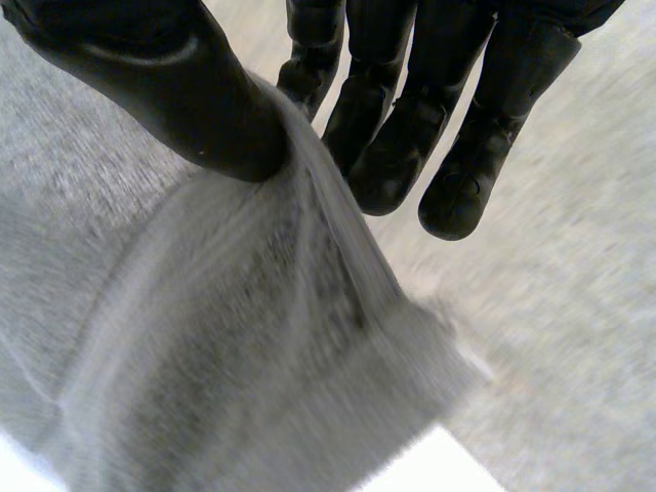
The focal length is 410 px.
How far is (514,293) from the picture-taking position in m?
0.579

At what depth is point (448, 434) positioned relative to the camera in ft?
2.094

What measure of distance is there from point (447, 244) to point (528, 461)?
0.339m

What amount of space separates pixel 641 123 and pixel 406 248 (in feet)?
1.119

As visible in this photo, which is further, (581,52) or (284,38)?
(284,38)

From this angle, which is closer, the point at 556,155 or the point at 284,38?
the point at 556,155

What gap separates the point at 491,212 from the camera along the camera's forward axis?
1.918ft

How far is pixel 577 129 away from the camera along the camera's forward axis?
0.526m

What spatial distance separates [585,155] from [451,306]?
277mm

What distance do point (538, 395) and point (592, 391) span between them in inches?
2.66

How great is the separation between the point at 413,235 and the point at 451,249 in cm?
6.3

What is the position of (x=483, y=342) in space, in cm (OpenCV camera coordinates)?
(23.9, 15.1, 60.4)

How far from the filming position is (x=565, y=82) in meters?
0.528

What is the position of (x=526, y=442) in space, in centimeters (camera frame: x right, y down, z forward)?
(29.6, 29.3, 58.6)

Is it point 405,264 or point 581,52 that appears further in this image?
point 405,264

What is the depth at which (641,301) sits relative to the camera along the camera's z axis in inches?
20.03

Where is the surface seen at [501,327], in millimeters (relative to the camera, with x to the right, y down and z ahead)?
(260, 124, 590)

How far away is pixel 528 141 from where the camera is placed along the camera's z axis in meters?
0.555

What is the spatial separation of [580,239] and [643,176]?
102 millimetres

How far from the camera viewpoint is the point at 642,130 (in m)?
0.494

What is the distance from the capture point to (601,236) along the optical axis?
0.523m
